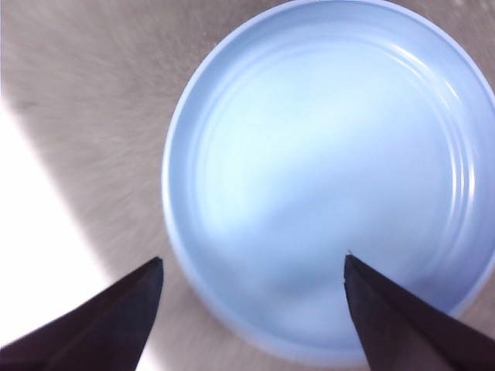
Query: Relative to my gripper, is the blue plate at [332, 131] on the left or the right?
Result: Right
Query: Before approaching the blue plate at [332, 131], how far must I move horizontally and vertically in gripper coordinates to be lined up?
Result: 46mm to the right; 27mm up
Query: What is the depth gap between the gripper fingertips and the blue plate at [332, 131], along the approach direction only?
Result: Around 99mm
